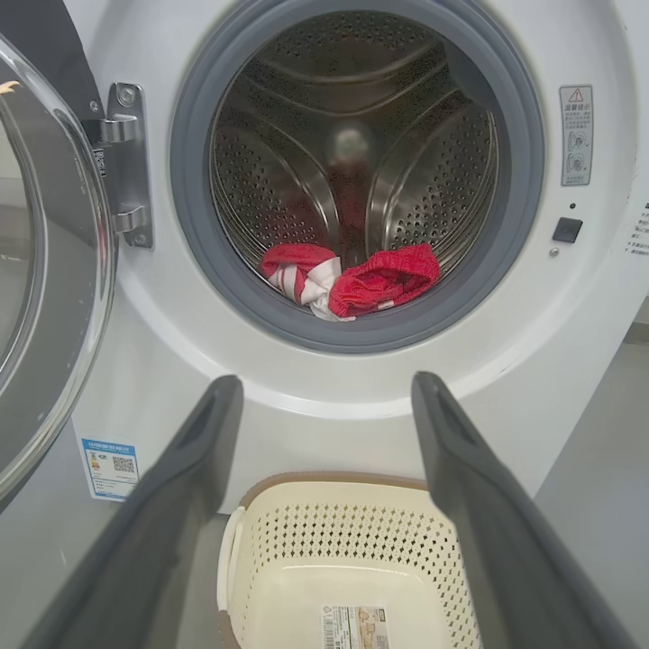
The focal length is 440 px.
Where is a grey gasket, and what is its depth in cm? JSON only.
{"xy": [514, 162], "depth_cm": 37.9}
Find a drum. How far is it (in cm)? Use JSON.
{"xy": [352, 134], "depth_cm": 68.3}
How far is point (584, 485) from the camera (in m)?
0.79
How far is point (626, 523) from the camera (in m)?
0.72
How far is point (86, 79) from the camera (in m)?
0.31
